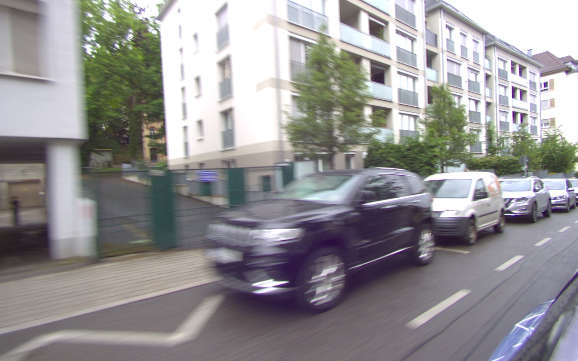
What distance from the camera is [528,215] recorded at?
10.8 m

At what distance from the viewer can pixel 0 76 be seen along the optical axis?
6734 mm

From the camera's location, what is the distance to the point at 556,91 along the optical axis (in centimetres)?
4356

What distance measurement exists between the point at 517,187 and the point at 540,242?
7781 mm

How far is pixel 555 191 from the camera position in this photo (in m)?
14.5

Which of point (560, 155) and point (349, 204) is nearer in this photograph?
point (349, 204)

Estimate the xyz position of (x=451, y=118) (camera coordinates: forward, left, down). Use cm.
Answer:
(1588, -881, -298)

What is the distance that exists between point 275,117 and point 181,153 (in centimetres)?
1174

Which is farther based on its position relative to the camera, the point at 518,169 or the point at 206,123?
the point at 518,169

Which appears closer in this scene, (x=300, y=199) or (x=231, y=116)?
(x=300, y=199)

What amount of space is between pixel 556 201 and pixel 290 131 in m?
13.6

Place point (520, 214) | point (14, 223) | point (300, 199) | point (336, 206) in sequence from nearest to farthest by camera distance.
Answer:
1. point (336, 206)
2. point (300, 199)
3. point (520, 214)
4. point (14, 223)

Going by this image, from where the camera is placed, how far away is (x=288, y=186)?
18.2 feet

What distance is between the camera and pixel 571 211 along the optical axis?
14.2 metres

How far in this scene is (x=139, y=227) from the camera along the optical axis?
20.0ft

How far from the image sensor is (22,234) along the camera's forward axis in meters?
12.1

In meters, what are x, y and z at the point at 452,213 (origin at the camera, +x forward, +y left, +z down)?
(7.12, -3.98, 0.83)

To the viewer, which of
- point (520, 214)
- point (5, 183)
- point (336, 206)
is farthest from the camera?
point (5, 183)

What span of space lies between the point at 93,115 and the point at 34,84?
25475 millimetres

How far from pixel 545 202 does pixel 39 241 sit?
61.8 ft

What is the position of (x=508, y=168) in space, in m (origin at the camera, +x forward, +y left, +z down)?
(23.81, -17.79, -0.67)

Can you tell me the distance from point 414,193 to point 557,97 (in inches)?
2149

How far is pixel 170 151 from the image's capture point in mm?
24907
